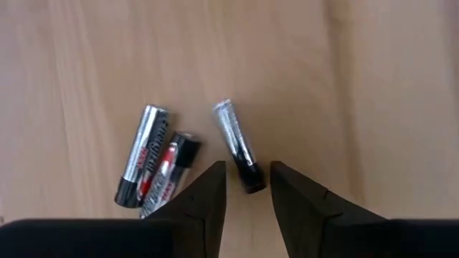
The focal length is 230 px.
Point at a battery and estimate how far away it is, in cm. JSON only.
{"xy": [181, 153], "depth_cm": 10.4}
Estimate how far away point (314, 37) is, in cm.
10.4
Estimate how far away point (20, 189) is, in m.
0.127
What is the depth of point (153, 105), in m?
0.109
